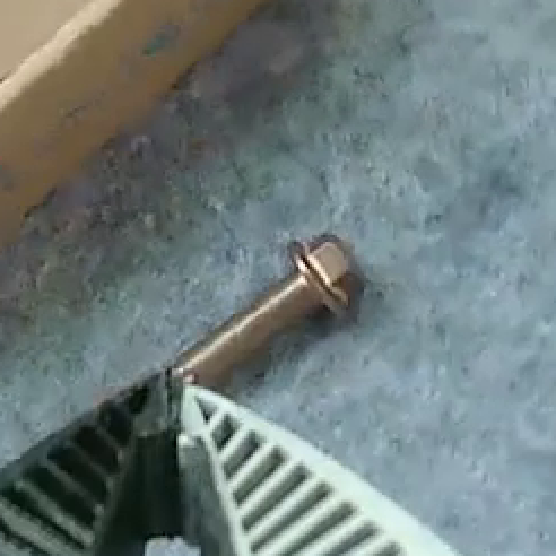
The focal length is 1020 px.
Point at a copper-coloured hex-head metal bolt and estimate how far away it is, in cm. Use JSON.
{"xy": [324, 281], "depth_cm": 21.6}
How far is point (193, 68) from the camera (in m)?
0.245
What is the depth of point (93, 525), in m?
0.101
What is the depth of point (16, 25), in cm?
25.3
